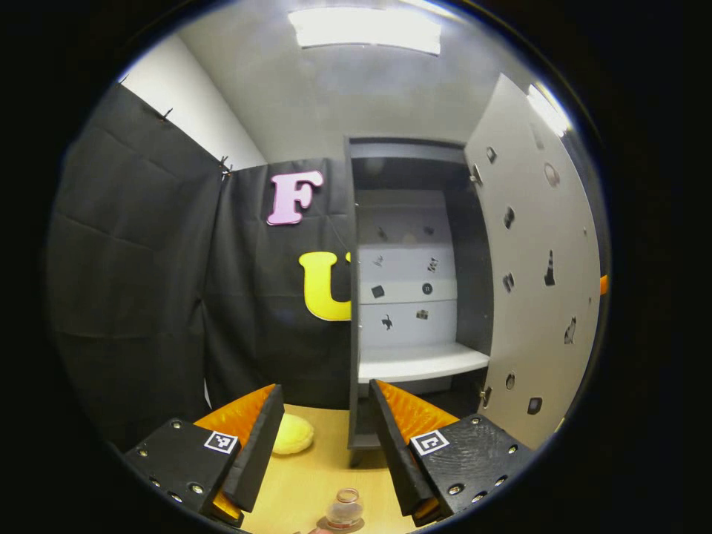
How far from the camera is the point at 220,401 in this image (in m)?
0.952

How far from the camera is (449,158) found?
56.9cm

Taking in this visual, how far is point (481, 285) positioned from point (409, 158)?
442 mm

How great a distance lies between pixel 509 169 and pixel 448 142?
0.798 ft

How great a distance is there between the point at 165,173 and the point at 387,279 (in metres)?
1.420

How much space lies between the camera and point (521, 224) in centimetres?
38.2

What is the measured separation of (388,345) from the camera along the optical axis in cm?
75.1

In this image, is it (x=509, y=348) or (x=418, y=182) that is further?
(x=418, y=182)

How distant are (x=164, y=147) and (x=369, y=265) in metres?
1.465

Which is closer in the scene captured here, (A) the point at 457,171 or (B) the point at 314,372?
(A) the point at 457,171

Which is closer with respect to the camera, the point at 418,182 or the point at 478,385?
the point at 478,385

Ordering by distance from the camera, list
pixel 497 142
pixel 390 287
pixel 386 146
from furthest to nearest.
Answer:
pixel 390 287
pixel 386 146
pixel 497 142

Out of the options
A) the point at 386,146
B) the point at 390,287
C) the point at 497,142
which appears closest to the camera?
the point at 497,142

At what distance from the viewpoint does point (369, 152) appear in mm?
567

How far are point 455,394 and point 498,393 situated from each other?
0.976 feet

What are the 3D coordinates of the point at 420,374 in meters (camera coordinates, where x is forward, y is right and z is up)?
(0.457, 0.149, -0.266)

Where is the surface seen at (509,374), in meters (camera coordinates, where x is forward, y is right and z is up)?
(0.387, 0.352, -0.263)

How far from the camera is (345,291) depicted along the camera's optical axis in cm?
97.7

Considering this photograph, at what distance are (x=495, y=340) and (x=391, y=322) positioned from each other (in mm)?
359

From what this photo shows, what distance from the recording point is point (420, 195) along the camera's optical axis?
2.688 feet

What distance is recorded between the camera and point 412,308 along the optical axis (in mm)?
768

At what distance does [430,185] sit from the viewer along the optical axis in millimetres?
759

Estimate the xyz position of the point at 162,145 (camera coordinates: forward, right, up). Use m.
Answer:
(0.873, -1.140, 0.868)
